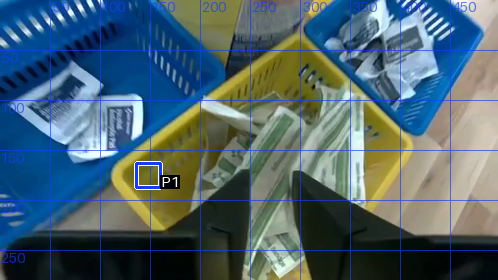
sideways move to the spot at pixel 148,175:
7 cm left
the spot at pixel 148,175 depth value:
15 cm
